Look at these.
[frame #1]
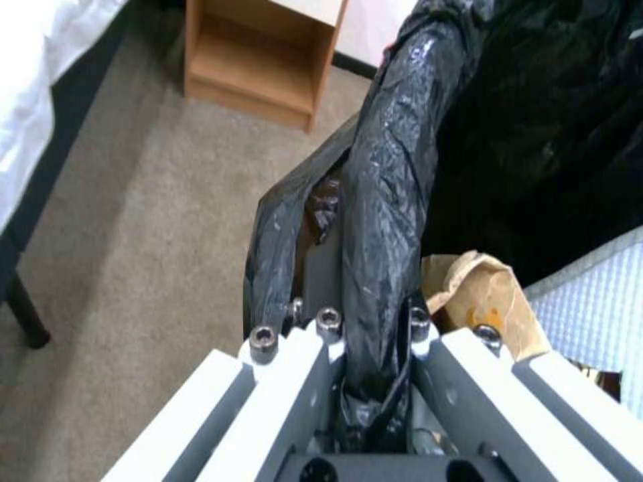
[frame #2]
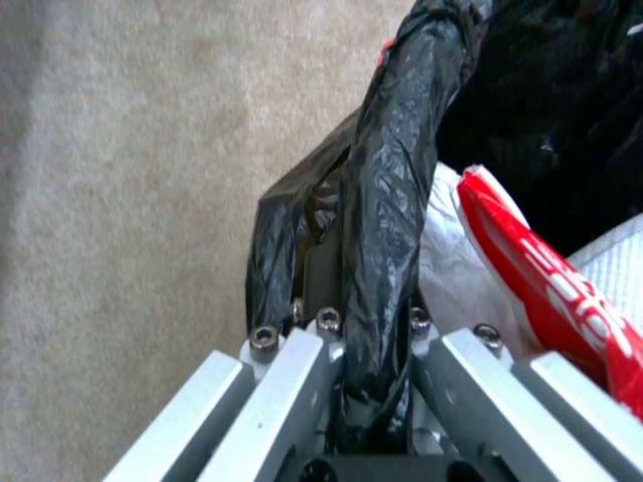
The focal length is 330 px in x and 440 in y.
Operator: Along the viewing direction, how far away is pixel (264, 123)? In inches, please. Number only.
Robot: 23.4
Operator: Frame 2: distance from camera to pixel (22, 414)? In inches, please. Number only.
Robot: 15.2
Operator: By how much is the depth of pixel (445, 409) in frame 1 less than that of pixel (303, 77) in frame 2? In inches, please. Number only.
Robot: 22.4
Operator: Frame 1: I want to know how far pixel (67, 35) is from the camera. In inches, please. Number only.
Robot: 13.5
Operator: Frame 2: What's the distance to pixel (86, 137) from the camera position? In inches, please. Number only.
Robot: 19.6
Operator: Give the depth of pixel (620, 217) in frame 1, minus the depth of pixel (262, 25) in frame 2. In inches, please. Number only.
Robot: -18.5
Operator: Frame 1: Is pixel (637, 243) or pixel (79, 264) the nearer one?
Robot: pixel (637, 243)
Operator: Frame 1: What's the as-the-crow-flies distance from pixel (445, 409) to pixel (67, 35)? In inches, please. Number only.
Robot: 17.4
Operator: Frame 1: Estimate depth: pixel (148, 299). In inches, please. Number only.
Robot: 25.3
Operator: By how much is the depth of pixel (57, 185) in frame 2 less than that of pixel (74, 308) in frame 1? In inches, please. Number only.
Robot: 4.8
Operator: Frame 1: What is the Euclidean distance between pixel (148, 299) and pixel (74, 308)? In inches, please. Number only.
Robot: 4.8
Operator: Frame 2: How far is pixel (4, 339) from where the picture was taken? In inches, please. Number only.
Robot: 15.8
